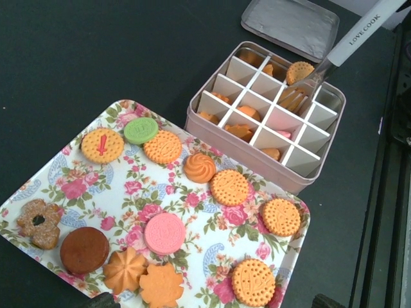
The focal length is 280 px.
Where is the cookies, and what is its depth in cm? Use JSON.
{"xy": [229, 186], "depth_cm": 34.7}
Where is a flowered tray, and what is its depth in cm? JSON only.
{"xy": [67, 170], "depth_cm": 32.6}
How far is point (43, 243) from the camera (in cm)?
27.3
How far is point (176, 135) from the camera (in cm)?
37.6
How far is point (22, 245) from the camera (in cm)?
26.6
